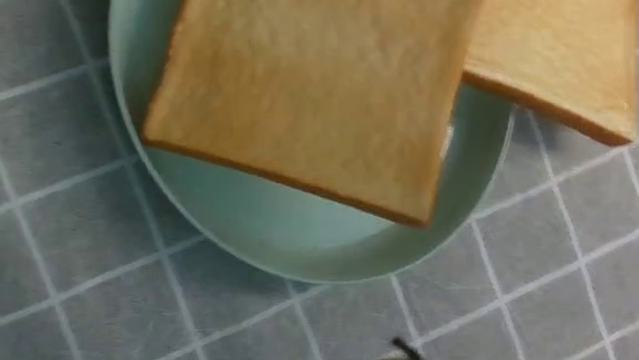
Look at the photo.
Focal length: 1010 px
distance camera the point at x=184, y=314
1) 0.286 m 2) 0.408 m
2)
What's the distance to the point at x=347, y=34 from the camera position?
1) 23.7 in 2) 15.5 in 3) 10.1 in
2)
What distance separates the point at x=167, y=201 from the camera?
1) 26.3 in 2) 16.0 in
2)
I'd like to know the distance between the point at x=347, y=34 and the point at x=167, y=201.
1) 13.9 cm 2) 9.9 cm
2)
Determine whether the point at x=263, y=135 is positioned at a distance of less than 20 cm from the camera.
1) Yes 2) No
2)
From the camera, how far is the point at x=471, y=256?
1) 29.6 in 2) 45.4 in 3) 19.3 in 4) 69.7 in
3)
